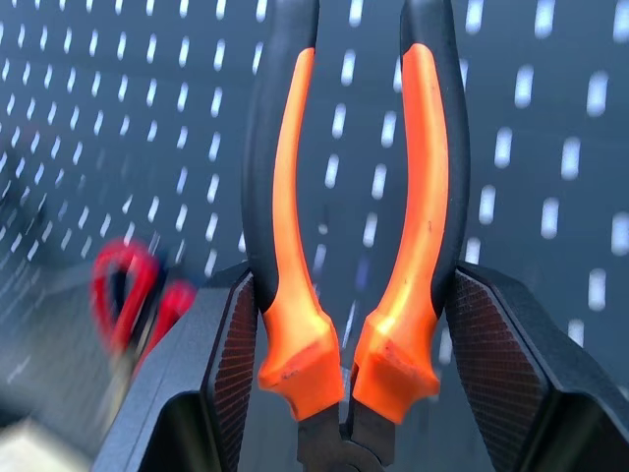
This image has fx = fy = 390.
depth at pixel (580, 266): 130mm.
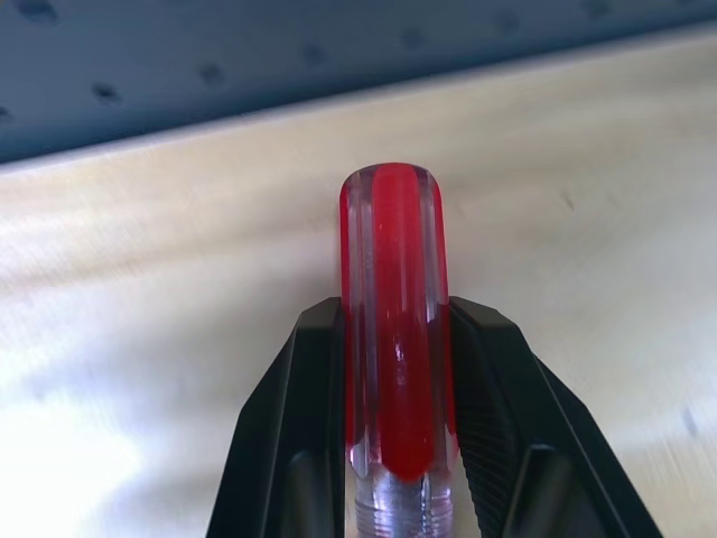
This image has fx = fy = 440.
depth at pixel (350, 218): 96mm.
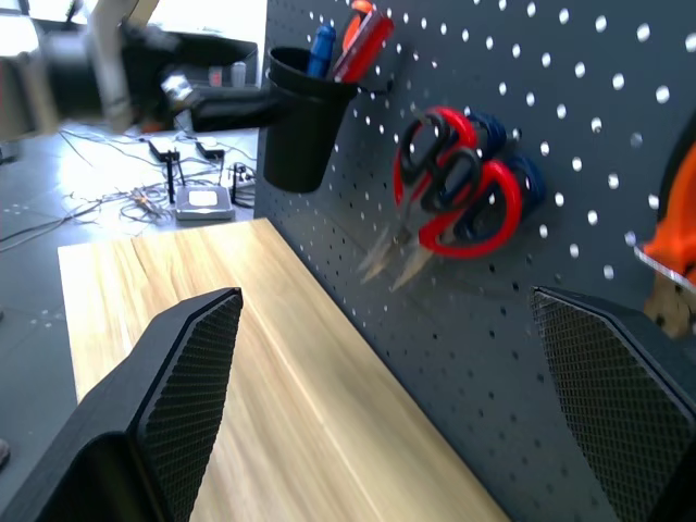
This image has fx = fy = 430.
depth at pixel (621, 109): 217mm.
